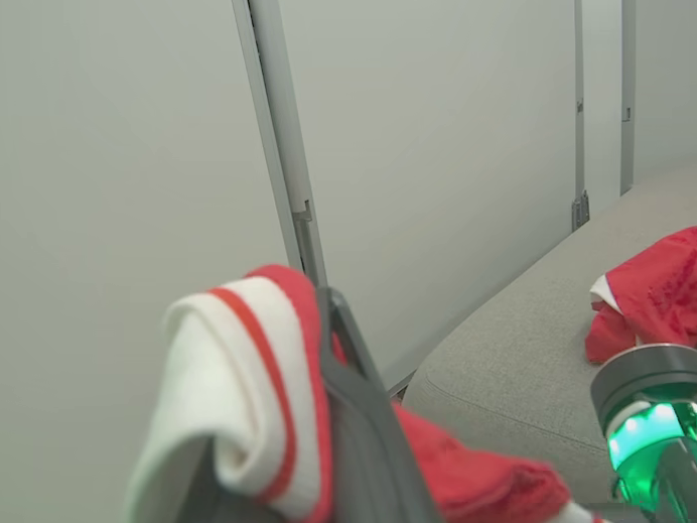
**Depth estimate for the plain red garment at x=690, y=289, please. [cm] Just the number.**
46.0

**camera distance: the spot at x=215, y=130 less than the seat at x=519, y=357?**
No.

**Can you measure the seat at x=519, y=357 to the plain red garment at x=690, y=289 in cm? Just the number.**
16.9

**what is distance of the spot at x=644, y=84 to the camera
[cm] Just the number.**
133.9

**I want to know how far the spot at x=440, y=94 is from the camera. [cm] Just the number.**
98.2

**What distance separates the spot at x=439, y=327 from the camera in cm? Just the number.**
109.8

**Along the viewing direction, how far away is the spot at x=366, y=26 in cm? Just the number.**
80.2

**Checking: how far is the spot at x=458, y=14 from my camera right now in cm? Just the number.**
98.6

